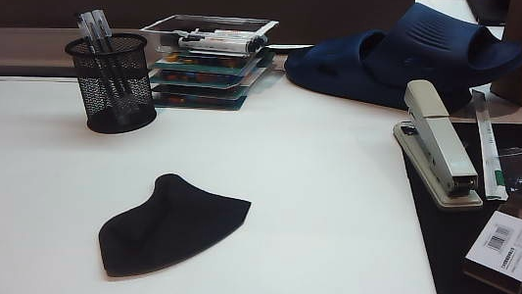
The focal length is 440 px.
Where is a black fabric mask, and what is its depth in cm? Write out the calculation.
Position in the image: (183, 219)
Edge pixels: (102, 253), (218, 195)
Span in pixels = √((218 − 102)² + (253 − 195)²) = 130 px
Actual span ≈ 10.8 cm
Distance from the camera = focal length × actual span / span in pixels = 440 × 10.8 / 130 = 36.6 cm
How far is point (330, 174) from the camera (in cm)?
44.7
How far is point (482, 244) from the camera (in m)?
0.325
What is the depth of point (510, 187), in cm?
40.5
